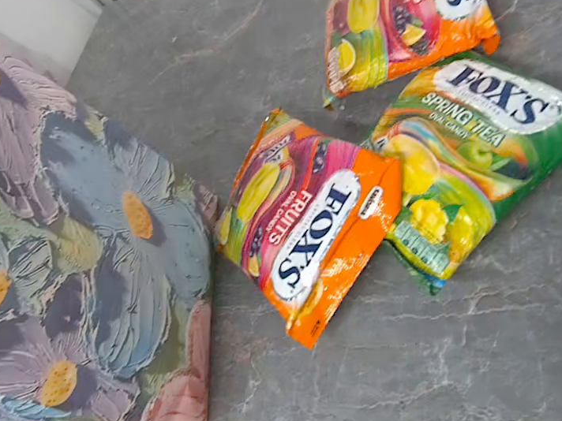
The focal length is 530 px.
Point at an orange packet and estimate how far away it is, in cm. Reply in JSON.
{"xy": [308, 218], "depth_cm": 38.7}
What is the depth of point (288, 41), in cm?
55.1
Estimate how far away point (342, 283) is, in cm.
36.6
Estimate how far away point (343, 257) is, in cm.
36.5
